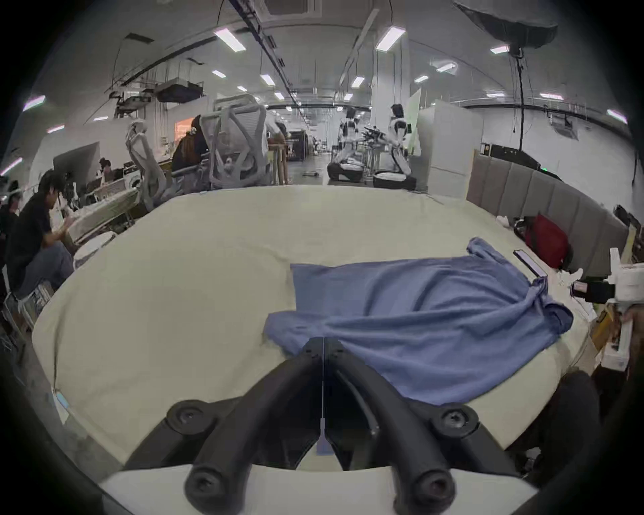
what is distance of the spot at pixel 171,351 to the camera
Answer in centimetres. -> Close to 18.6 centimetres.
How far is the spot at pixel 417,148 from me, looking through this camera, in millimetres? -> It's about 2912 millimetres away.
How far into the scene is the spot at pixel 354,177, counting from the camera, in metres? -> 3.558 metres from the camera.
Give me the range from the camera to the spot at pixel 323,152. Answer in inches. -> Estimated at 260.4 inches.
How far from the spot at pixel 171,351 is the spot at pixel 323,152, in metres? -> The distance is about 7.665 metres.
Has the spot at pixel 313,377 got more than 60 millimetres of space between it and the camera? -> Yep
